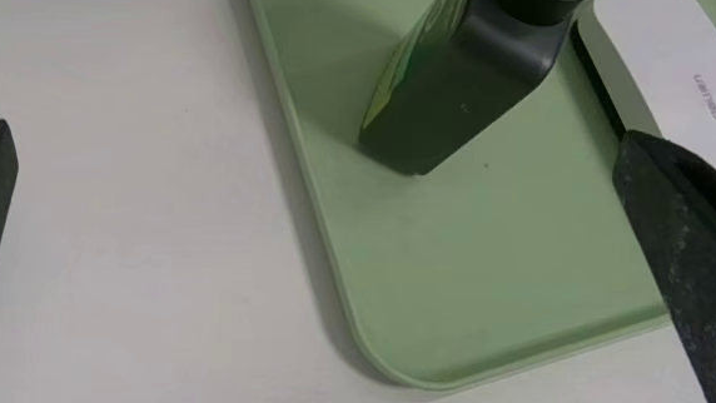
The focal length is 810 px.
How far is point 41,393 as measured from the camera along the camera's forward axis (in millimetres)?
279

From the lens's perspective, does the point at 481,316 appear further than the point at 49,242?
Yes

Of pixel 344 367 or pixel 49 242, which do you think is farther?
pixel 344 367

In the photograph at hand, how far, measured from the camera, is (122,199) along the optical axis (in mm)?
310

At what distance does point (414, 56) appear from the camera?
1.005ft

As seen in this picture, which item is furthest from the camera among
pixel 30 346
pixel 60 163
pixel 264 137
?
pixel 264 137

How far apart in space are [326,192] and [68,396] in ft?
0.43

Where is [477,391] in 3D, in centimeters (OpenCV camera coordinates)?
(4.7, 7.7, 33.9)

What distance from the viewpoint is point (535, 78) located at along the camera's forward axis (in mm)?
270

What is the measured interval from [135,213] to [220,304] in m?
0.05

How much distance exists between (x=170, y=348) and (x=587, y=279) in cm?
18.5

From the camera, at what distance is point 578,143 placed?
0.39 metres

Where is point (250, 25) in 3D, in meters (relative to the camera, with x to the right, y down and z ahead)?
(-0.048, -0.078, 0.355)

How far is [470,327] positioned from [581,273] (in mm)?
61

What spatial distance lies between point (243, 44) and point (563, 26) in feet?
0.46

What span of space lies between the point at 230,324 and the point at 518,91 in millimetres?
137

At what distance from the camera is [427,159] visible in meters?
0.34

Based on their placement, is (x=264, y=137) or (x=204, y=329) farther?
(x=264, y=137)

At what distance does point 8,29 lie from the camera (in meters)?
0.32

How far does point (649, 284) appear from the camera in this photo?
0.38 m

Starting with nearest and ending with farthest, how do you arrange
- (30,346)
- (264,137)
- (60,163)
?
1. (30,346)
2. (60,163)
3. (264,137)

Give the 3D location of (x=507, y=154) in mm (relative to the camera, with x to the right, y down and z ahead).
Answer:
(66, -21, 377)

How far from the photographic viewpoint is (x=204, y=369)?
30.2 cm
